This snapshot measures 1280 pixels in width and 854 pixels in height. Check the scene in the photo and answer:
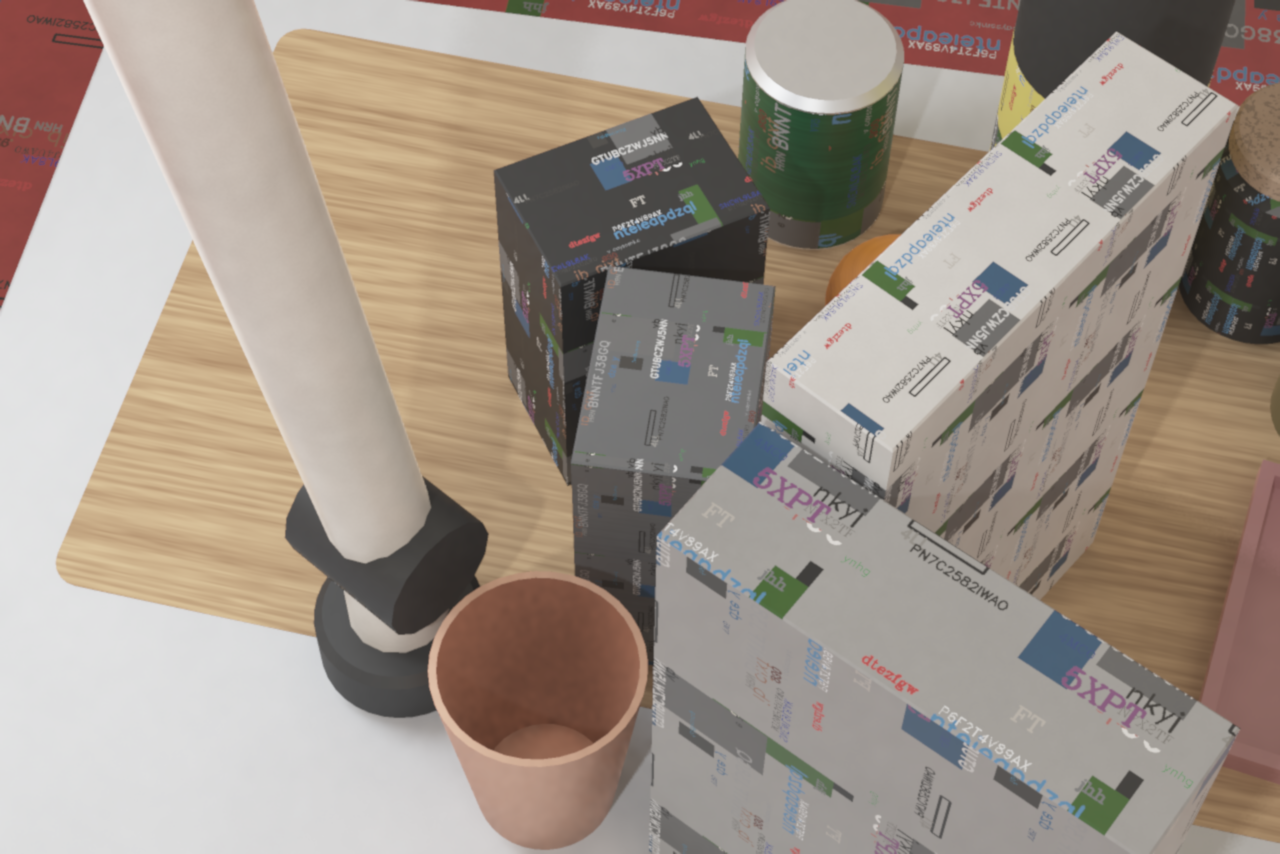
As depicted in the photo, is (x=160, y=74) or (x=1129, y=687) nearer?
(x=160, y=74)

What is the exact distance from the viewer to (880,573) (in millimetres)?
733

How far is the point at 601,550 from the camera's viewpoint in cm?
94.7

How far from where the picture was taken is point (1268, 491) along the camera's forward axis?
106.2cm

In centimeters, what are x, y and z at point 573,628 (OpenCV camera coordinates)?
(-2.7, 8.2, 94.7)

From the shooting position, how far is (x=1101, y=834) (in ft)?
2.251

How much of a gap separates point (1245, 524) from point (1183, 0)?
0.839 ft

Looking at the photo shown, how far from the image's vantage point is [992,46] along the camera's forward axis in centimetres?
215.0

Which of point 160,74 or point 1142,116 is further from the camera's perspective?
point 1142,116

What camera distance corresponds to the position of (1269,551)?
3.464 feet

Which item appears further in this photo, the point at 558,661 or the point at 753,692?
the point at 558,661

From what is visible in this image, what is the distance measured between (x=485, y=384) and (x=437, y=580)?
18.9 centimetres

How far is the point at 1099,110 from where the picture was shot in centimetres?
80.8

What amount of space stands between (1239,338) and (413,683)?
0.432 metres

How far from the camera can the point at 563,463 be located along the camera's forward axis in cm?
106.5

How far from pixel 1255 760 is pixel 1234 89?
125.3 centimetres

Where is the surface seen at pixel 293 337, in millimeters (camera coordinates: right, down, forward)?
(-114, -29, 765)

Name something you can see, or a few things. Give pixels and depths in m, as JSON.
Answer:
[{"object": "can", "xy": [820, 118], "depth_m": 1.066}]
